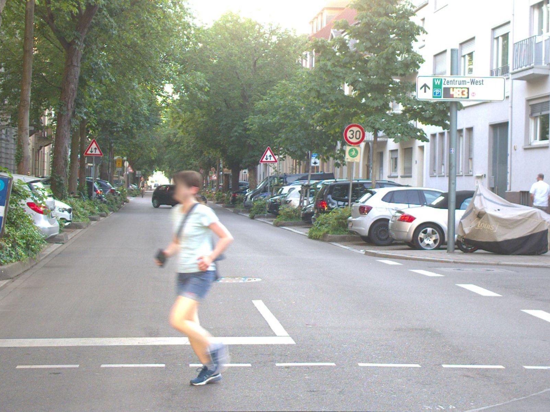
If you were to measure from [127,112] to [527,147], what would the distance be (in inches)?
883

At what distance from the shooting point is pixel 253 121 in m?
64.9

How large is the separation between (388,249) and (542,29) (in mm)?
13672

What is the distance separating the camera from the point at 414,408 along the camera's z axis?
7867mm

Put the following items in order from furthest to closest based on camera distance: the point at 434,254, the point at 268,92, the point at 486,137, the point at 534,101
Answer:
the point at 268,92 > the point at 486,137 > the point at 534,101 > the point at 434,254

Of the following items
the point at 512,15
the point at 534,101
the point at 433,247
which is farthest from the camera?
the point at 512,15

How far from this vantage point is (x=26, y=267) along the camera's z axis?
17719mm

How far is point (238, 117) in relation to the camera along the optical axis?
6493 centimetres

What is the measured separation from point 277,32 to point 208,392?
2241 inches

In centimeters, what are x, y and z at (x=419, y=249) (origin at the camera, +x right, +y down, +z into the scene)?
(305, 92, 2480)

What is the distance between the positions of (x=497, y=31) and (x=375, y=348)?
104 feet

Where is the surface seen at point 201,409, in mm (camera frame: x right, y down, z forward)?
(-481, 1326, 7715)

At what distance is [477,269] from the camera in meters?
20.2

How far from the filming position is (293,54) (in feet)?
212

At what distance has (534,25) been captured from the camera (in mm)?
36194

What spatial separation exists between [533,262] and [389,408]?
14275 millimetres

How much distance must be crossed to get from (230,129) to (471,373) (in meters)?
66.5

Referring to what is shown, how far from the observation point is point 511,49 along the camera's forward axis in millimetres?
39331

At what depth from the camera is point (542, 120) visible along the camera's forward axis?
35.8m

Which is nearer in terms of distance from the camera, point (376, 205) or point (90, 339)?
point (90, 339)

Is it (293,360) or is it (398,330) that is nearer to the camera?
(293,360)

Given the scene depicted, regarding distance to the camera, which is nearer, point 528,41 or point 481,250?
point 481,250

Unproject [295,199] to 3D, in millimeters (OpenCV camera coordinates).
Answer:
(818, -239, 46440)
